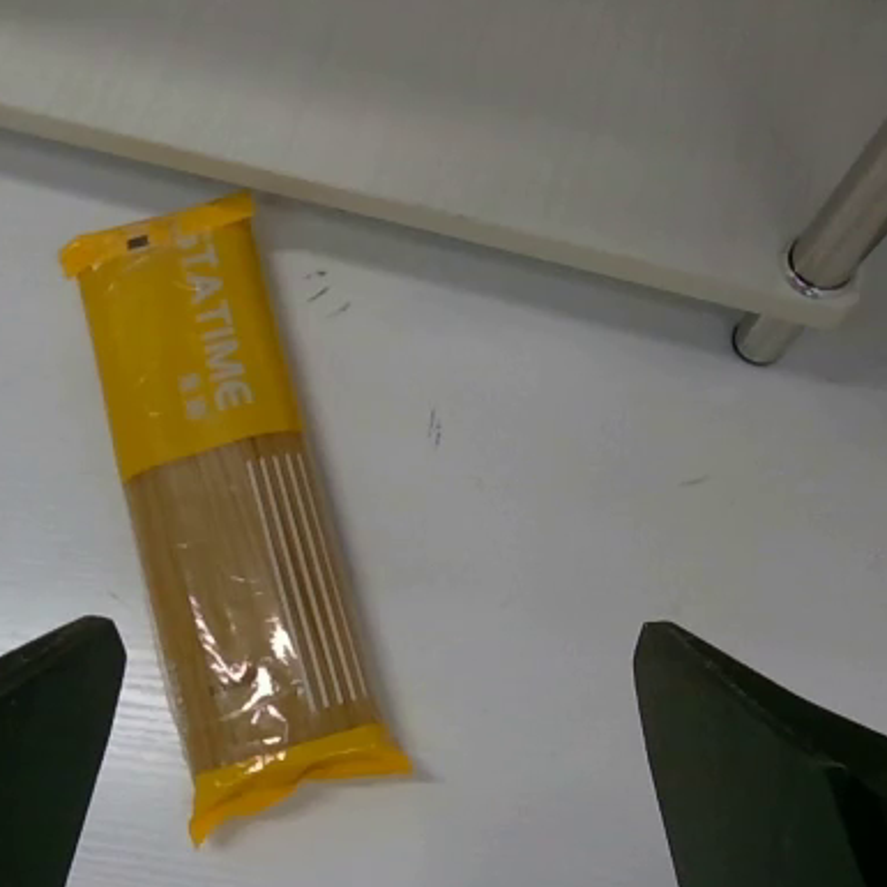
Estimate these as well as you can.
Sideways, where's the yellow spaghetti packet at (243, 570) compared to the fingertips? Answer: 63 millimetres to the left
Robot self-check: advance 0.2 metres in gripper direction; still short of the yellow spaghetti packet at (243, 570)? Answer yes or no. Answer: No
